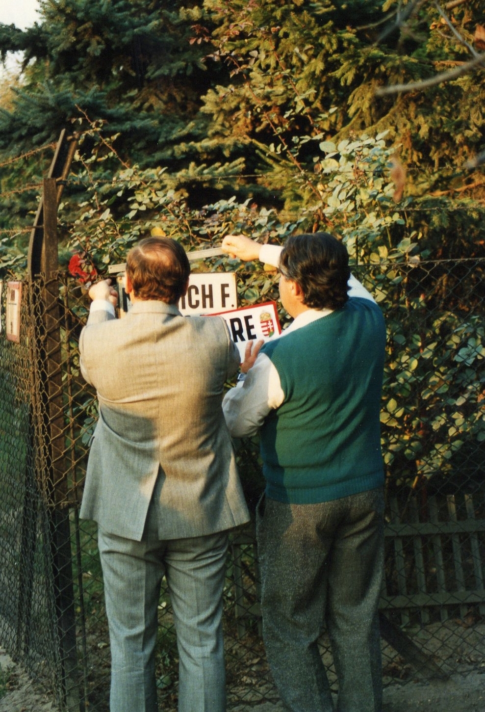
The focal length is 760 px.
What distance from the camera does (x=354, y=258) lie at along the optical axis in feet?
13.4

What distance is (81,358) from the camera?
2.70 m

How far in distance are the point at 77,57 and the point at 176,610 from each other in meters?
5.74

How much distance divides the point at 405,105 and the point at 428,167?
0.50 metres

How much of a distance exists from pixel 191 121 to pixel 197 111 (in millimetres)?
527

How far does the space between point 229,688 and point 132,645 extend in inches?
52.0

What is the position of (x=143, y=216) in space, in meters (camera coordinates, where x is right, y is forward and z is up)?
(-0.90, 6.93, 1.27)

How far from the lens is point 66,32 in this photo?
21.8ft

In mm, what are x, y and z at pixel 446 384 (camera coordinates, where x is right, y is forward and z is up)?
(1059, 3961, -147)

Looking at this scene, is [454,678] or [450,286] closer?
[454,678]

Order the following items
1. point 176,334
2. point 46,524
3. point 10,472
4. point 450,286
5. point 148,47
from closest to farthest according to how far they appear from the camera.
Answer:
point 176,334, point 46,524, point 10,472, point 450,286, point 148,47

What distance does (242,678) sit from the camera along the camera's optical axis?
154 inches

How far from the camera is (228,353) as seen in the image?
2.69 meters

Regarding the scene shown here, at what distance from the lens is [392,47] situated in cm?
649

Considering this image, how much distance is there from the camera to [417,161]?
19.9 feet

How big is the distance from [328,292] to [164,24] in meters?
5.34

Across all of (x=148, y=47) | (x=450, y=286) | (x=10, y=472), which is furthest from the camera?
(x=148, y=47)

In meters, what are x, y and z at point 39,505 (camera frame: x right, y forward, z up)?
(-0.94, 3.57, -0.70)

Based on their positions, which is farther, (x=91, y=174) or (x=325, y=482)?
(x=91, y=174)

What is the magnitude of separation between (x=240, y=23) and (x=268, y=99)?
683mm

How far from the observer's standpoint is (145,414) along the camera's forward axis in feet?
8.50

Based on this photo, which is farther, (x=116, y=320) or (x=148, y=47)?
(x=148, y=47)

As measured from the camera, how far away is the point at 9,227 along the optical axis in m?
7.79
